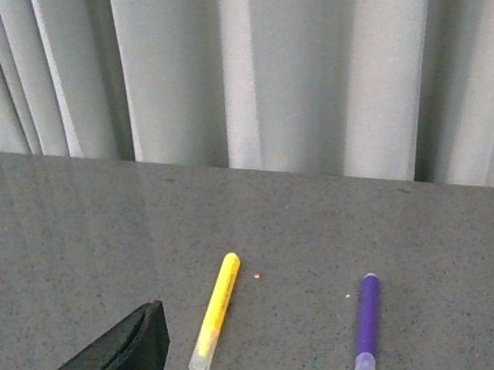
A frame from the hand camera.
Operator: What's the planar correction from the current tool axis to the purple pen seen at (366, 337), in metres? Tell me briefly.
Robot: Move 0.021 m right and 0.235 m down.
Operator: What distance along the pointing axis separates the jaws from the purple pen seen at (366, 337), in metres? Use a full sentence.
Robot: The remaining forward travel before the fingers are even with the purple pen seen at (366, 337) is 0.246 m.
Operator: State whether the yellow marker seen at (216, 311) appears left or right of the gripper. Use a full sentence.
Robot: To grasp the yellow marker seen at (216, 311), the jaws have to slide left.
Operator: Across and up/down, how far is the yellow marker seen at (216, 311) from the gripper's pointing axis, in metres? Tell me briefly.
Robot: Shift 0.100 m left and 0.225 m down.
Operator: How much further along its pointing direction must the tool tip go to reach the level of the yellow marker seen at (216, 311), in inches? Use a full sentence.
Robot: The axial distance from the jaws to the yellow marker seen at (216, 311) is 10.5 in.
